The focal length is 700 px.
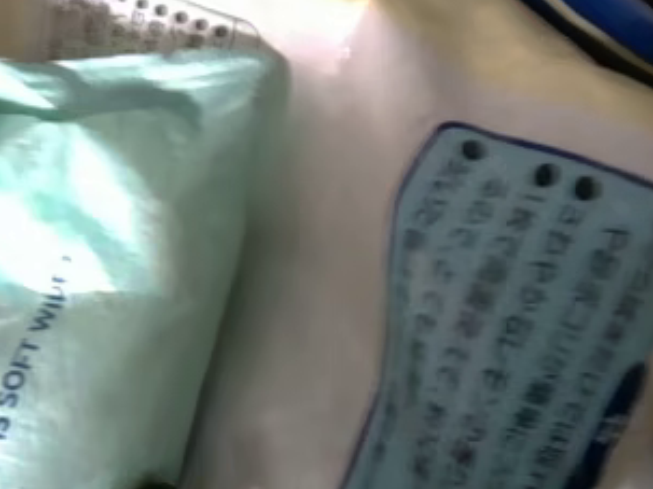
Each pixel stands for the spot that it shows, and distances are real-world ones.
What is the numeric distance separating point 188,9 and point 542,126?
0.052 metres

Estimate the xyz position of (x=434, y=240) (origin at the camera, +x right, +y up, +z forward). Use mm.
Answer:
(13, 0, 81)

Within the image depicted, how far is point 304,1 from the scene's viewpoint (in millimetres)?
91

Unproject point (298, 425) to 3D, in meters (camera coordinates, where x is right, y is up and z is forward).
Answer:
(-0.003, -0.024, 0.092)

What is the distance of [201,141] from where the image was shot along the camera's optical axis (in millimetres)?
92

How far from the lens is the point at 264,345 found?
0.096 metres

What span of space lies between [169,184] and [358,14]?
0.031 meters

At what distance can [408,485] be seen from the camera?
84 millimetres

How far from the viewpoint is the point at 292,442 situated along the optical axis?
0.093m

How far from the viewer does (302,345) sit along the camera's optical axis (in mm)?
93

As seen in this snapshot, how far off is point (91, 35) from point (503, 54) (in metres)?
0.061

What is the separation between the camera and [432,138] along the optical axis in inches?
3.24

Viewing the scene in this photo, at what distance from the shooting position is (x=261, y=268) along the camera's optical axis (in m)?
0.096

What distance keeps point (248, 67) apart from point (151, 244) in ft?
0.083

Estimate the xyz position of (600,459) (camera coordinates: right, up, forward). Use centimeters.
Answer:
(3.0, -2.4, 7.3)

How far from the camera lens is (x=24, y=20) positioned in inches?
4.45

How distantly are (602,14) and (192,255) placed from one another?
59 millimetres
